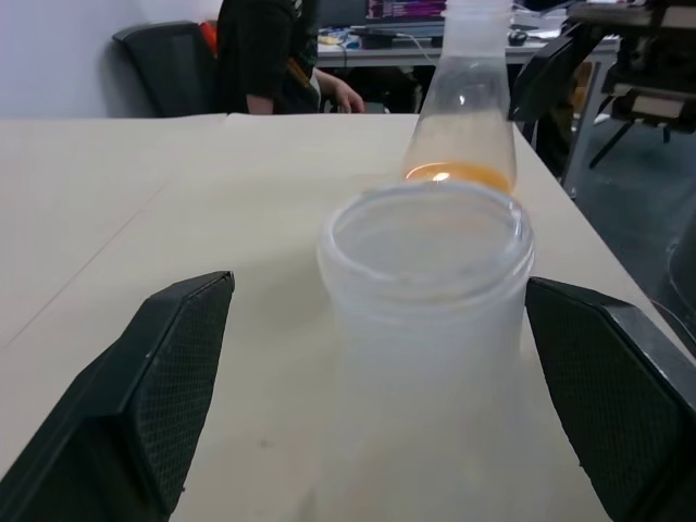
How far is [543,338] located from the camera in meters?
0.093

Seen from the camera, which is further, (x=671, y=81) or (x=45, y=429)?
(x=671, y=81)

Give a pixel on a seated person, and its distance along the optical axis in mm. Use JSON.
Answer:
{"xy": [266, 54], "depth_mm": 897}

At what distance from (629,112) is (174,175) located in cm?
41.2

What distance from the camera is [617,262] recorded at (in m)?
0.306

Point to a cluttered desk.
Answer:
(382, 44)

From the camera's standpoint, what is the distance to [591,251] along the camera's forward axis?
0.309 metres

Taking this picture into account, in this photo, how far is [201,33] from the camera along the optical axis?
3.717 ft

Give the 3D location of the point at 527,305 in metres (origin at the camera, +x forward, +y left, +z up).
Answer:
(0.101, -0.042, -0.010)

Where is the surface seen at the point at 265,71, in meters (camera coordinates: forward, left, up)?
(0.910, 0.174, 0.409)

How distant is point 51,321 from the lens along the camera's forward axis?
0.875ft

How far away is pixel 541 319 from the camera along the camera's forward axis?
9.4 centimetres

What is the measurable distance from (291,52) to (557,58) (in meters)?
0.952

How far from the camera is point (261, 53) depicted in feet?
2.937

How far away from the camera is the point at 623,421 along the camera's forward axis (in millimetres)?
66

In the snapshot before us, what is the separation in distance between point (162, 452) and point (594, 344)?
2.84 inches

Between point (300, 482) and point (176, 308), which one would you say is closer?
point (176, 308)

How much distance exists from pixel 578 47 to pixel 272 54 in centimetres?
82.1

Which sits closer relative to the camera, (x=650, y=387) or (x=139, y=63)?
(x=650, y=387)
